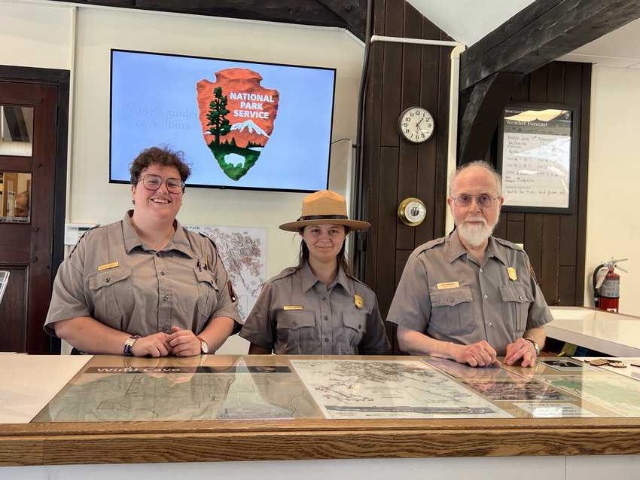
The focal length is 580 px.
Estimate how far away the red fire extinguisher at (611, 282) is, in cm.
382.8
